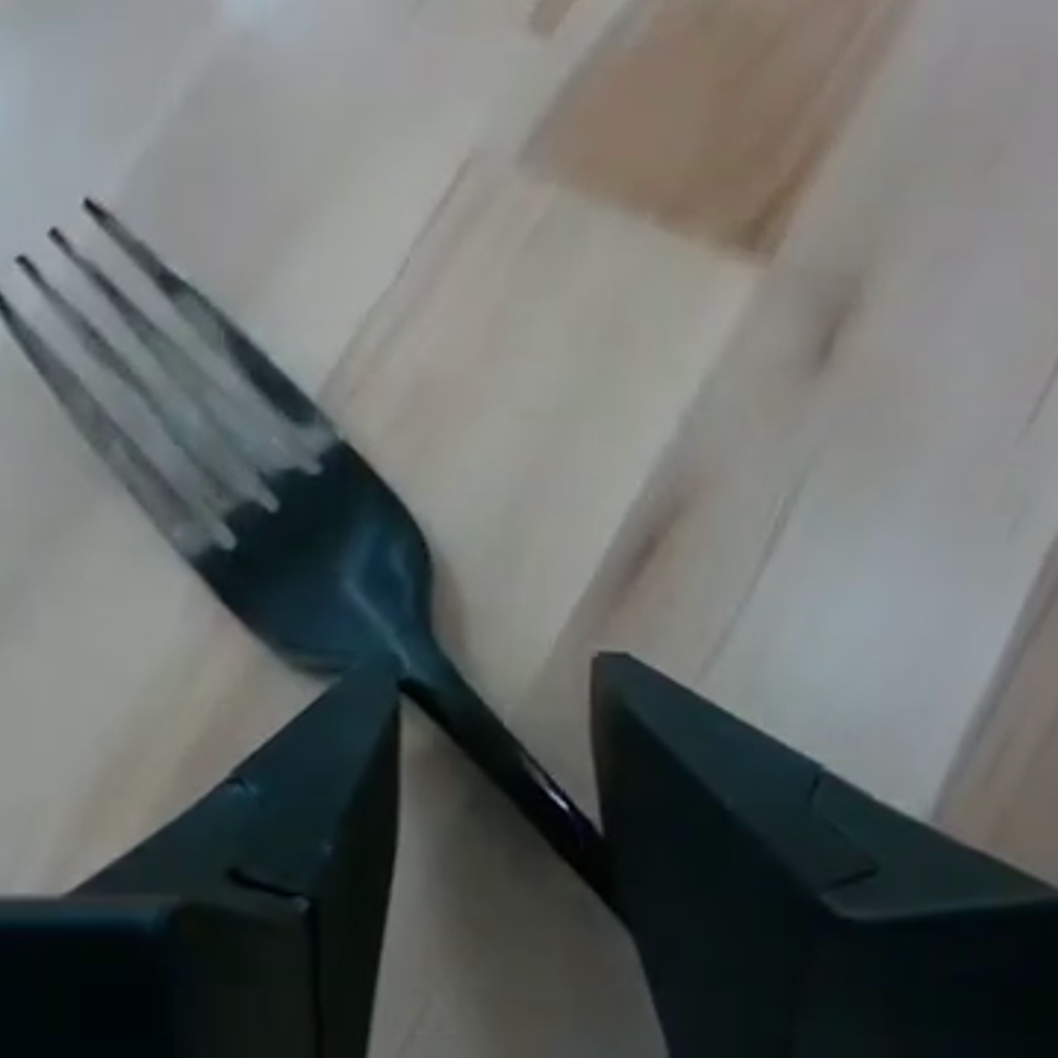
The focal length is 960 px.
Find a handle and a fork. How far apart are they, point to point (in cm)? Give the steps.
Handle: at (440, 688), depth ≈ 10.7 cm
Fork: at (263, 496), depth ≈ 11.6 cm
Offset in the image plane ≈ 3.0 cm
Depth offset = 11.6 - 10.7 = 0.9 cm
Straight-line distance = √(offset in the image plane² + depth offset²) = √(3.0² + 0.9²) = 3.1 cm
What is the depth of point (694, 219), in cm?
12.3
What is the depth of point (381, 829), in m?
0.085
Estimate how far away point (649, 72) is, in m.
0.130
